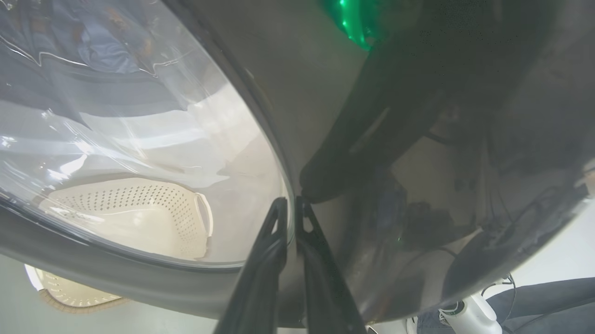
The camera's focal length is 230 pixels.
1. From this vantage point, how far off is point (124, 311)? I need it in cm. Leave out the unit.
46.9
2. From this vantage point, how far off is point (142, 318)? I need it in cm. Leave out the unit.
48.3
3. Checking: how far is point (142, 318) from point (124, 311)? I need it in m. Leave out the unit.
0.041
